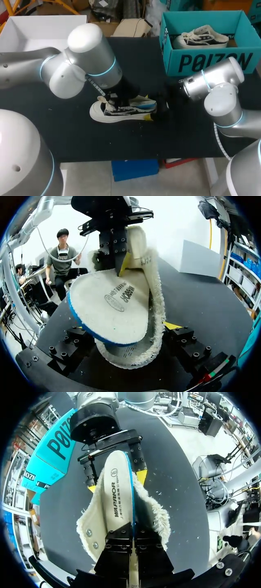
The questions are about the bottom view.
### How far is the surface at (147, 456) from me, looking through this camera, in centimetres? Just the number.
19.7

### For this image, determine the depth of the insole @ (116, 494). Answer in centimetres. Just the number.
12.1

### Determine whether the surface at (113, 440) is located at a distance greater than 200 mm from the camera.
no

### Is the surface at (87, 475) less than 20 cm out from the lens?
yes

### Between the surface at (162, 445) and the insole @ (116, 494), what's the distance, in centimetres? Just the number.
18.9

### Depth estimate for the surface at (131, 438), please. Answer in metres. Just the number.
0.123

